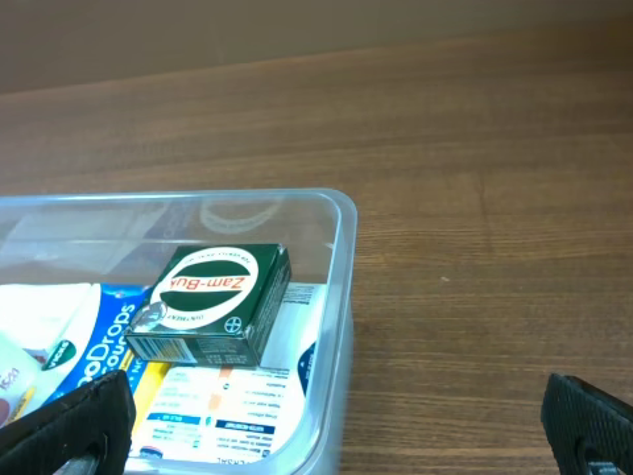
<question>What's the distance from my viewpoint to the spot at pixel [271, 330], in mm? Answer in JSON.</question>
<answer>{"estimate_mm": 220}</answer>
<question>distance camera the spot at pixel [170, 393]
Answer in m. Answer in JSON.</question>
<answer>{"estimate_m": 0.212}</answer>
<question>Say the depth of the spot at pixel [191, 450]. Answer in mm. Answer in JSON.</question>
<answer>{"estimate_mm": 189}</answer>
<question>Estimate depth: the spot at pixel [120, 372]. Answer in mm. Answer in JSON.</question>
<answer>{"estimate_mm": 95}</answer>
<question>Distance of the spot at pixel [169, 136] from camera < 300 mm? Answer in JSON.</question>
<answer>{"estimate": false}</answer>
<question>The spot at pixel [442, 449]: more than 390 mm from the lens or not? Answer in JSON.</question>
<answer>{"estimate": false}</answer>
